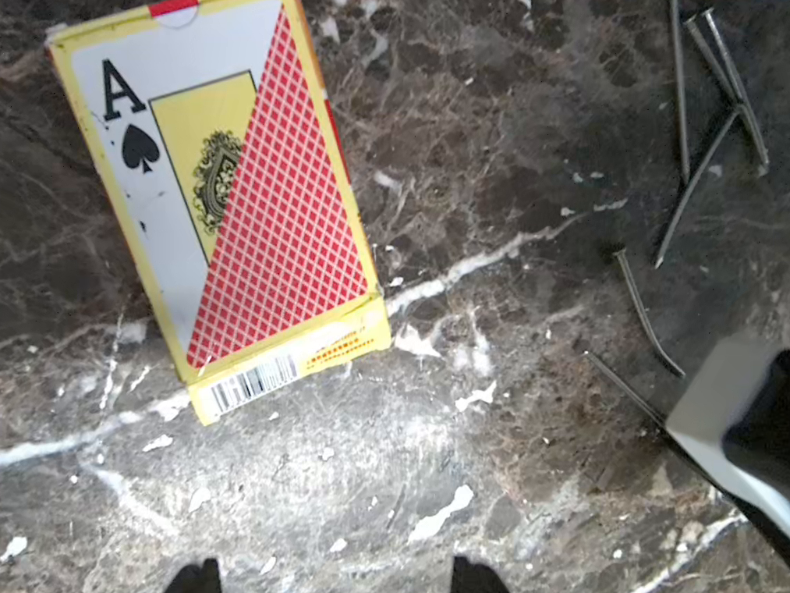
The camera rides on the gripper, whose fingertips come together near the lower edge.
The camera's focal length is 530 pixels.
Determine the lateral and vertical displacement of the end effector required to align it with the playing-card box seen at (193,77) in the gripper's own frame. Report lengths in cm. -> You'd move 4 centimeters to the left and 7 centimeters up.
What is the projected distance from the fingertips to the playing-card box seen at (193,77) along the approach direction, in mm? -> 87 millimeters or so.
